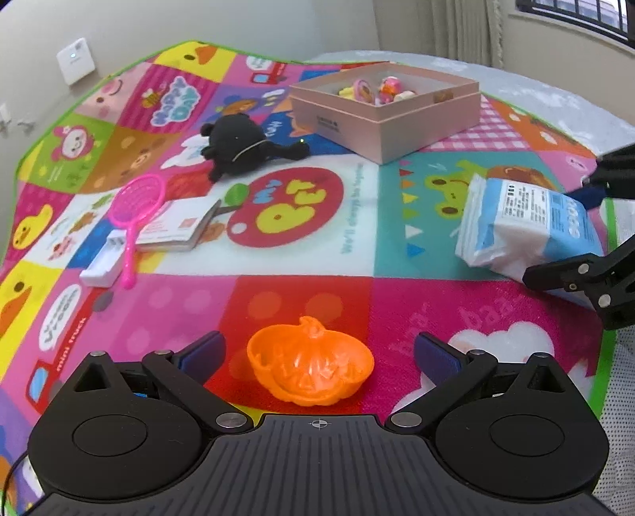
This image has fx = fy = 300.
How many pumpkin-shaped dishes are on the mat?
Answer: One
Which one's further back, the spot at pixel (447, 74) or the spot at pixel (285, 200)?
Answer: The spot at pixel (447, 74).
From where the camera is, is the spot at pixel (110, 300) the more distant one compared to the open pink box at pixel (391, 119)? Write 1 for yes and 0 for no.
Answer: 0
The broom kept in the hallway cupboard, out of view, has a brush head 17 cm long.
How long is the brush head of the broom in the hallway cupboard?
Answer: The broom's brush head is 17 cm long.
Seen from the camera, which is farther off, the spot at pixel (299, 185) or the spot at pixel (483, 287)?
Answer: The spot at pixel (299, 185).
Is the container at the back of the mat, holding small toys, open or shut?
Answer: Open
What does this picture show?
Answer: A robot gripper hovers over a colourful cartoon-patterned mat with an orange pumpkin-shaped dish, a black plush toy, a pink box of small toys, a blue and white packet and a pink paddle-like item on it.
